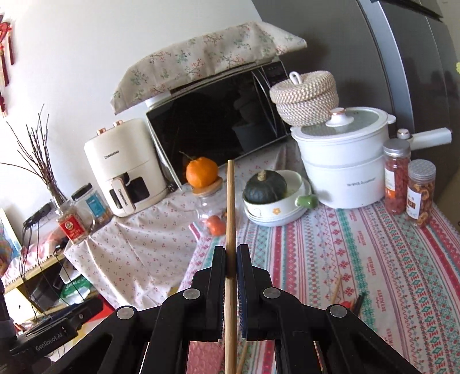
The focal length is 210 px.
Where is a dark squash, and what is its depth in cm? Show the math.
Position in the image: (266, 187)
Endpoints: (245, 187), (287, 187)
Apparent span = 287 - 245 = 42 px
Real span: about 9.9 cm
Depth = focal length * real span / apparent span = 210 * 9.9 / 42 = 49.5 cm
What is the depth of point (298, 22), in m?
0.583
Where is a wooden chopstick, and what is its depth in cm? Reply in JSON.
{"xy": [232, 255], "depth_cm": 12.2}
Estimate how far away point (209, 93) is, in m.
0.561
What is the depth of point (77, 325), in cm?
13.4
